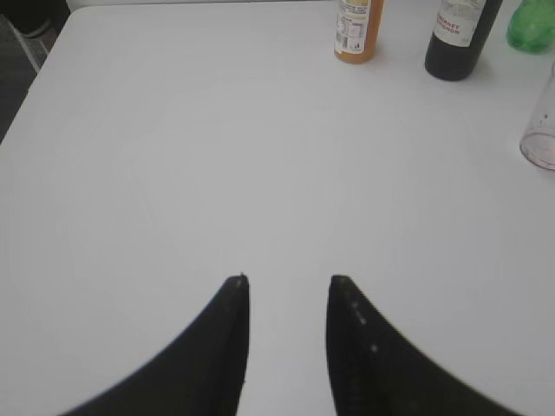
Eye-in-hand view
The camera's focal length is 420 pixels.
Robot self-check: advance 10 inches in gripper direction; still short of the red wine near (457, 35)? yes
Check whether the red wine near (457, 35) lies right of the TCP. yes
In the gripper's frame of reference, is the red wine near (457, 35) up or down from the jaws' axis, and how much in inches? 2.8 inches up
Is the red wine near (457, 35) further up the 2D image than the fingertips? yes
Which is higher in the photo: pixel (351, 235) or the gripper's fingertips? pixel (351, 235)
